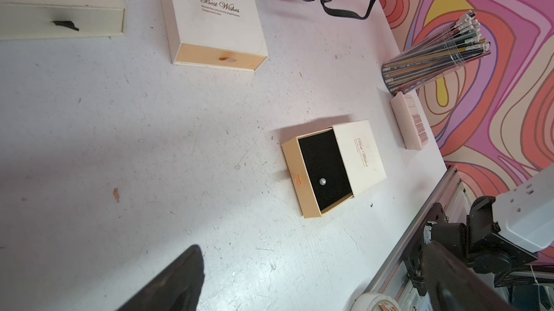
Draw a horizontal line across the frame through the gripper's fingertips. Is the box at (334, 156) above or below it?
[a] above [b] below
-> a
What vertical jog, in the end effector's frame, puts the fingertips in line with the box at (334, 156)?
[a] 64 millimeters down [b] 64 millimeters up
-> a
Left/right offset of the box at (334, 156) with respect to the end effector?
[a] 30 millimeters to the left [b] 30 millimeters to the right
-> b
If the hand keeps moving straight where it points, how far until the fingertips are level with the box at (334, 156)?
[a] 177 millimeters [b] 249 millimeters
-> a
